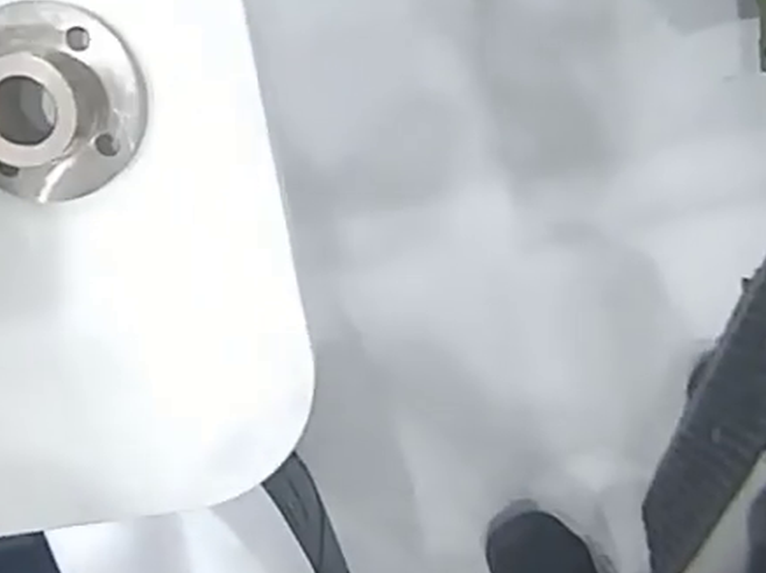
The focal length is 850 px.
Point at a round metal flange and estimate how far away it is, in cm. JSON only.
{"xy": [39, 86], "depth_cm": 22.8}
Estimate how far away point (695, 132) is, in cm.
84.8
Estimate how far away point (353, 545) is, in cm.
97.0
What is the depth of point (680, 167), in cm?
85.8
